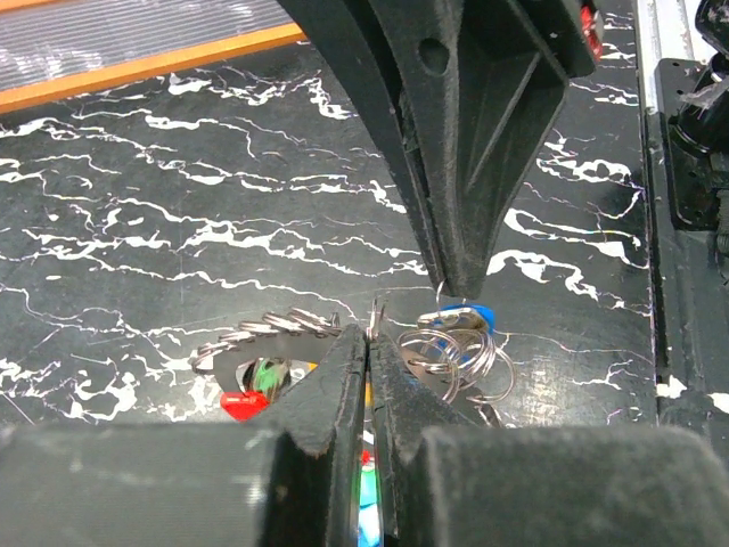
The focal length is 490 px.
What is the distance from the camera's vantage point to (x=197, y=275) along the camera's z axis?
35.1 centimetres

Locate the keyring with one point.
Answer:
[268,329]

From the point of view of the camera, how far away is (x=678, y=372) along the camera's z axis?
0.30 m

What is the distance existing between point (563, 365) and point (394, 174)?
207 mm

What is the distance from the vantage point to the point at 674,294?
0.33m

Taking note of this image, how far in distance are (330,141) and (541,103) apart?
275 mm

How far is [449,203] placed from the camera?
146 millimetres

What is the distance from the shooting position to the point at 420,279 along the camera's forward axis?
0.34 metres

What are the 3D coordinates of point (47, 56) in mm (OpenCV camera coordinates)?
(-312, -213, 488)

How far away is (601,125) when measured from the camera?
41.6 centimetres

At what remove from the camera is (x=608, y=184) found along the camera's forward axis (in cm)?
38.1

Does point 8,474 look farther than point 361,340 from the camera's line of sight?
No

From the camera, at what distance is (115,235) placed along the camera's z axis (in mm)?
375

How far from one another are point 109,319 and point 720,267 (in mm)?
423

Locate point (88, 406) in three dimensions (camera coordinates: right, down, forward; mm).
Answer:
(-169, 81, 303)

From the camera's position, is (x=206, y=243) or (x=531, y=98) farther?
(x=206, y=243)

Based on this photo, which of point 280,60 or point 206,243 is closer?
point 206,243

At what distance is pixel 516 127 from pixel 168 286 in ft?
0.88
